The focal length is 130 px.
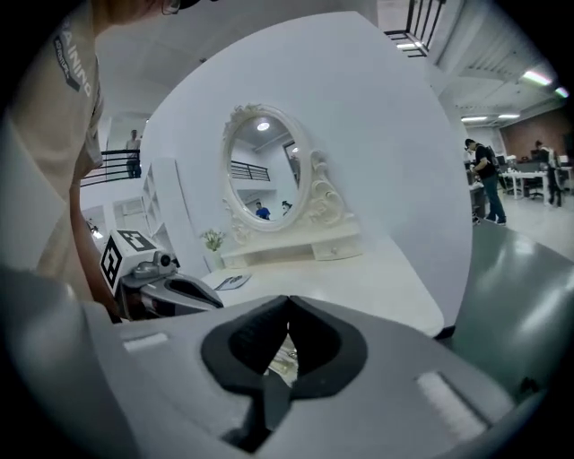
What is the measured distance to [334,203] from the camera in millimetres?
548

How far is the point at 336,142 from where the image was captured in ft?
1.607

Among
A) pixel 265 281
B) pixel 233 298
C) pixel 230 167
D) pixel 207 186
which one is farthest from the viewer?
pixel 207 186

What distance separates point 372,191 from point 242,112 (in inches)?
30.72

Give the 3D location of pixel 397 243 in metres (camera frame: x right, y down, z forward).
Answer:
(0.459, 0.064, 0.479)

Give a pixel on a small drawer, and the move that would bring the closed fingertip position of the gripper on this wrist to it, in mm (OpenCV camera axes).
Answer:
(336, 248), offset (177, 21, 357)

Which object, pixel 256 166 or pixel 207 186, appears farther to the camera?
pixel 207 186

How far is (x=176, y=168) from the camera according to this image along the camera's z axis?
1147 millimetres

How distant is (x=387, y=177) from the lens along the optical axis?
0.447m

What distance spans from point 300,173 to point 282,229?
0.291 metres

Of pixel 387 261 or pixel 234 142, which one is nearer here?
pixel 387 261

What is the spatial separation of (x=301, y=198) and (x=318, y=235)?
18.6 cm

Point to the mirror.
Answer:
(265, 171)

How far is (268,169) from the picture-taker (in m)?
0.693

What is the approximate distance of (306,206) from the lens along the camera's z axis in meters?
0.608

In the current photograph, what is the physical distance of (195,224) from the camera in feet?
3.886

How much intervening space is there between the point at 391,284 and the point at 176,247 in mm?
1536

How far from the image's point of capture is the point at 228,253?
2.480ft

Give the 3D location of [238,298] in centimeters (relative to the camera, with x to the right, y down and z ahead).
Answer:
(-17.2, 23.7, 41.2)
